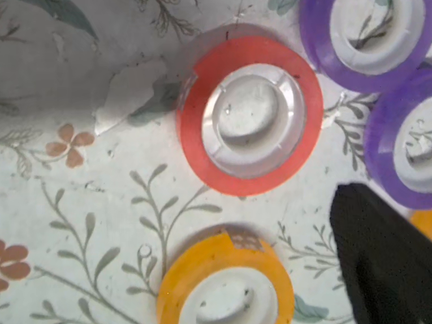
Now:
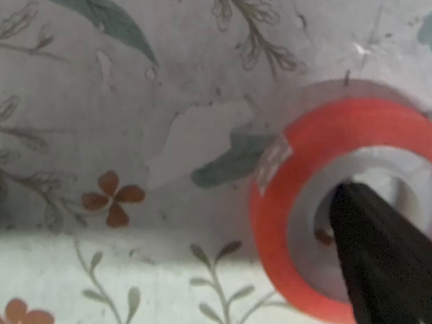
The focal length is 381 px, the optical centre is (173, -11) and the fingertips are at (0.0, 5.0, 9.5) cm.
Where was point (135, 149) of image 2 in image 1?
[85, 104]
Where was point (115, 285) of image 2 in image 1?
[75, 214]
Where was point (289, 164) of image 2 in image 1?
[197, 85]
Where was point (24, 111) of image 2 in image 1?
out of view
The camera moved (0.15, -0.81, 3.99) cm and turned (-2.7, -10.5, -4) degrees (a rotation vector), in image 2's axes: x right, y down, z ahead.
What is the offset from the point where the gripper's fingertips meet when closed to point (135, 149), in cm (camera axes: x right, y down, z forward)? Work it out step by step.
Same point in image 1: (85, 104)
Lens distortion: small
Without the rotation = (85, 104) rotated by (2.7, 10.5, 4) degrees = (150, 78)
Disparity in y = 78 − 149 = -71 px
Pixels from centre = 78 − (-11) = 89 px
Depth = (focal length × move down − pixels from centre × move ahead) / disparity = (381 × (-0.81) − 89 × 3.99) / (-71) = (-308.61 − 355.11) / (-71) = -663.72 / (-71) = 9.3 cm
Right of the camera ≈ -0.9 cm
Down from the camera ≈ 3.7 cm
From the fingertips = (right, down, depth) − fingertips = (-0.9, 3.7, 9.3) − (0.0, 5.0, 9.5) = (-0.9, -1.3, -0.2) cm
Between the fingers? maybe
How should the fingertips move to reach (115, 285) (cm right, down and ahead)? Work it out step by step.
Same point in image 1: (75, 214)
Lens distortion: small
Without the rotation = (75, 214) rotated by (2.7, 10.5, 4) degrees = (135, 179)
Disparity in y = 179 − 285 = -106 px
Pixels from centre = 179 − (-11) = 190 px
Depth = (focal length × move down − pixels from centre × move ahead) / disparity = (381 × (-0.81) − 190 × 3.99) / (-106) = (-308.61 − 758.1) / (-106) = -1066.71 / (-106) = 10.1 cm
Right of the camera ≈ -1.5 cm
Down from the camera ≈ 7.4 cm
From the fingertips = (right, down, depth) − fingertips = (-1.5, 7.4, 10.1) − (0.0, 5.0, 9.5) = (-1.5, 2.4, 0.6) cm
Between the fingers? no
